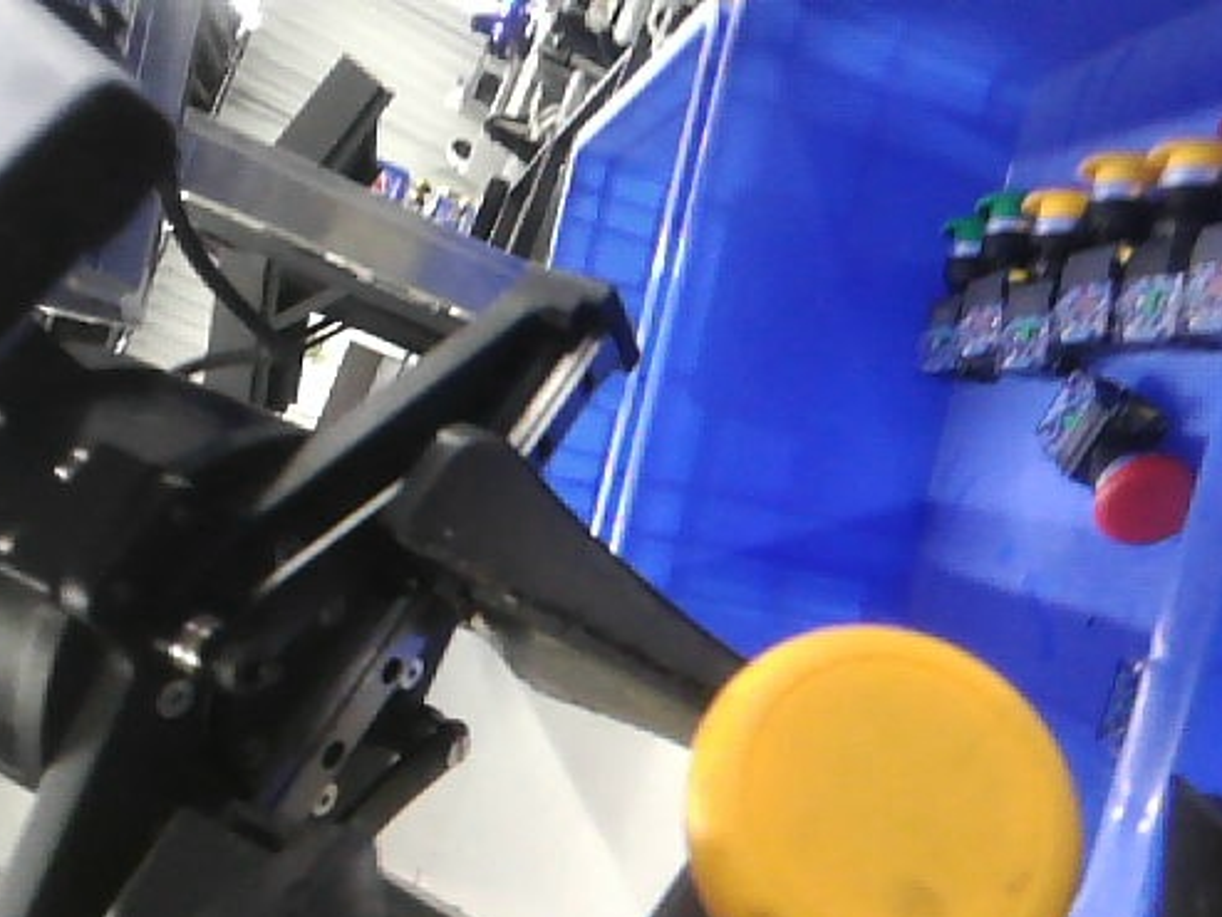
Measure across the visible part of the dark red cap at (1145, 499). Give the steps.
Real size ≈ 3.3 cm
Opposite edges: (1145, 454), (1145, 544)
Size in pixels = 544 − 454 = 90 px
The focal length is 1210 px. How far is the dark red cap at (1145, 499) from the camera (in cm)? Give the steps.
Distance = focal length × real size / size in pixels = 1210 × 3.3 / 90 = 44.4 cm
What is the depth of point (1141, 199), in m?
0.451
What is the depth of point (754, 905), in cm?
9.7
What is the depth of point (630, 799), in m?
0.823
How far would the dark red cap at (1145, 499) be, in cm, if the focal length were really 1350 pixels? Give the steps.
Distance = focal length × real size / size in pixels = 1350 × 3.3 / 90 = 49.5 cm
